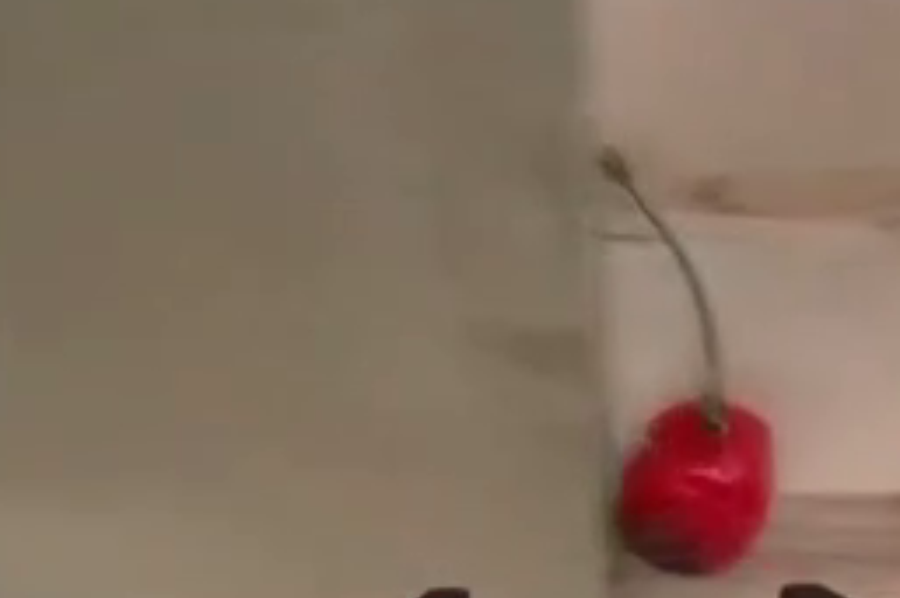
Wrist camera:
open gripper how much for the red cherry at [702, 466] (centimeters)? Tell me briefly.

Around 1.8 centimeters, I'd say.

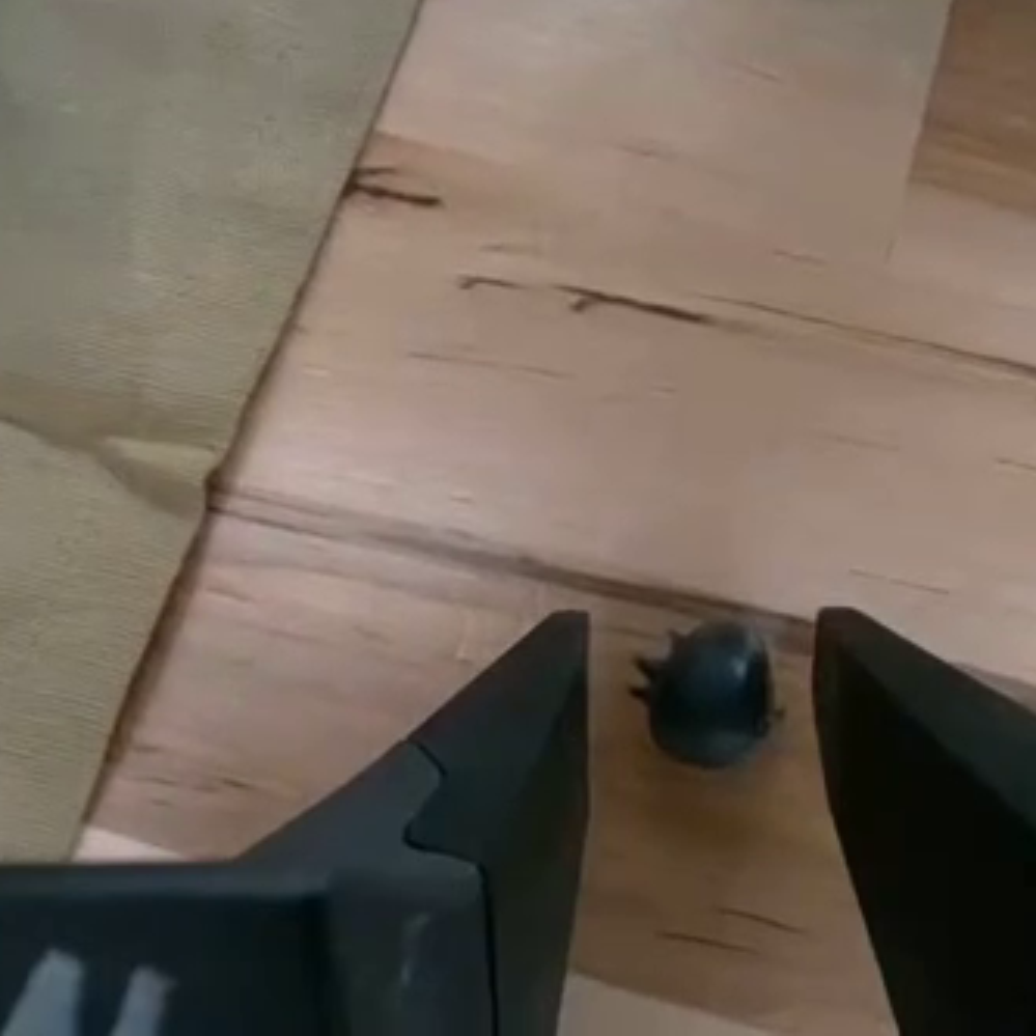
open gripper how much for the small dark blue berry at [707, 692] (centimeters)? Tell me briefly.

Around 1.4 centimeters, I'd say.

